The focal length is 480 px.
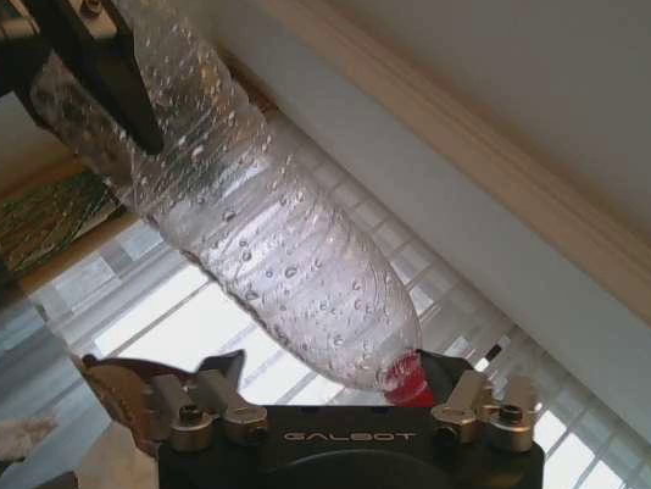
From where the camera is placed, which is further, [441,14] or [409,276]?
[409,276]

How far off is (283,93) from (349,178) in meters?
0.656

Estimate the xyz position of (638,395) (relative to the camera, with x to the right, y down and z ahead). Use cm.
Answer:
(134.2, 65.0, 206.1)

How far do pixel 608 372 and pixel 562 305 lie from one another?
15.30 inches

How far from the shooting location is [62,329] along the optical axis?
249.0cm

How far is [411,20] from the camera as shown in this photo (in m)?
2.055

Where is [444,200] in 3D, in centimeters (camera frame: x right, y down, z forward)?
(55.5, -20.6, 225.8)

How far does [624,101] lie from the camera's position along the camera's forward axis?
158.0cm

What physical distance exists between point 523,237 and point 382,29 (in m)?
1.139

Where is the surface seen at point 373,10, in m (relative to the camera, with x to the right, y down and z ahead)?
(0.218, -1.067, 2.192)

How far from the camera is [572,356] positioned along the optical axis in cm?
227.6

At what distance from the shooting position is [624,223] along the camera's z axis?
1864mm

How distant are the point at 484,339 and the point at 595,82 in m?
1.484

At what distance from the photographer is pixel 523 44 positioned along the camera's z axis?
5.670ft

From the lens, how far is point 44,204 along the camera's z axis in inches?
77.74

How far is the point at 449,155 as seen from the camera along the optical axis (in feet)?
6.681

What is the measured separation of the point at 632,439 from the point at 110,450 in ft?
9.244

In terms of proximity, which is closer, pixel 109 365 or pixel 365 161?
pixel 109 365

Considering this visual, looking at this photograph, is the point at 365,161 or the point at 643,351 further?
the point at 365,161

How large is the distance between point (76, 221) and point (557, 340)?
226.1 cm

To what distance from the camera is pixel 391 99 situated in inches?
85.08
